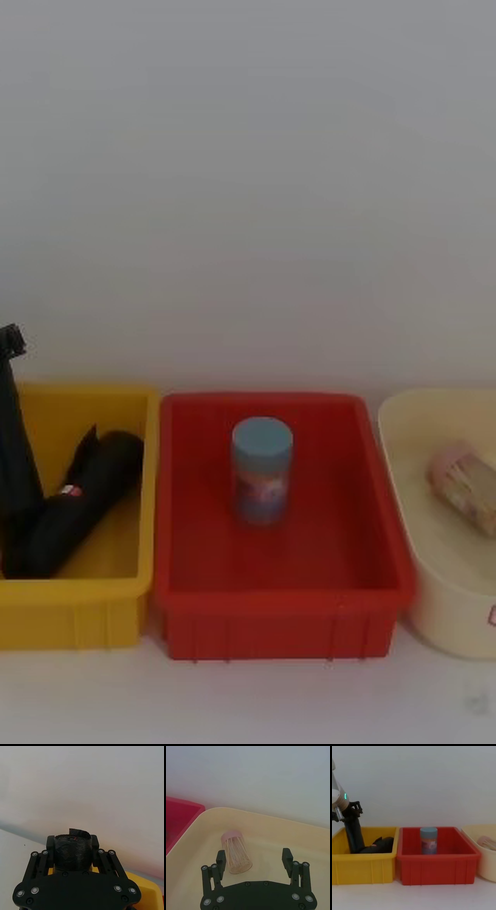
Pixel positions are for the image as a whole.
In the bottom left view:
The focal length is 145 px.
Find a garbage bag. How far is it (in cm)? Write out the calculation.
Pixel: (72, 853)
Edges: (54, 850), (91, 850)
Size in pixels = 91 - 54 = 37 px
Physical size ~ 4.1 cm
Distance = focal length * physical size / size in pixels = 145 * 4.1 / 37 = 16.1 cm
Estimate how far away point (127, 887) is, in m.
0.10
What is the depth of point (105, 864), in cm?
13.9
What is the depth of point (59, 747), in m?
0.13
